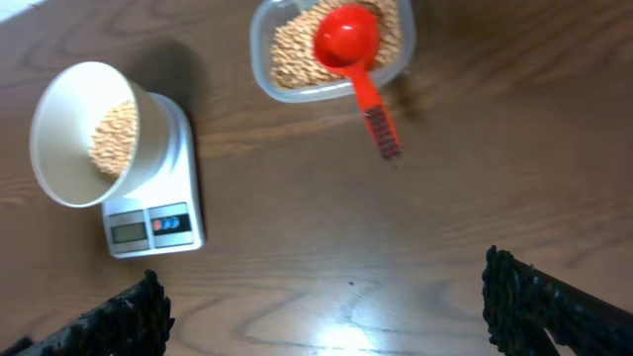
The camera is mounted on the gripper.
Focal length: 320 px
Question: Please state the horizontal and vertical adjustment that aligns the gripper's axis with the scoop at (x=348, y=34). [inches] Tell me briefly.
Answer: Move the gripper 1.3 inches right and 2.7 inches up.

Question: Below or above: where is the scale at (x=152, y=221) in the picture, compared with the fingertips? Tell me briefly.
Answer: The scale at (x=152, y=221) appears above the fingertips in the picture.

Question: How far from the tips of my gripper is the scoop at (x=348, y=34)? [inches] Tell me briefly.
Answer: About 11.4 inches from the scoop at (x=348, y=34).

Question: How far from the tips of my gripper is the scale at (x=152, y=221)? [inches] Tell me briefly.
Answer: About 15.5 inches from the scale.

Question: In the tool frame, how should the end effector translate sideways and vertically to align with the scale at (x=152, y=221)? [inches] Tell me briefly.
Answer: Go 8.5 inches left and 6.3 inches down.

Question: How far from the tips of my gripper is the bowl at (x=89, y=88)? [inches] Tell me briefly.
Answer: About 17.2 inches from the bowl at (x=89, y=88).

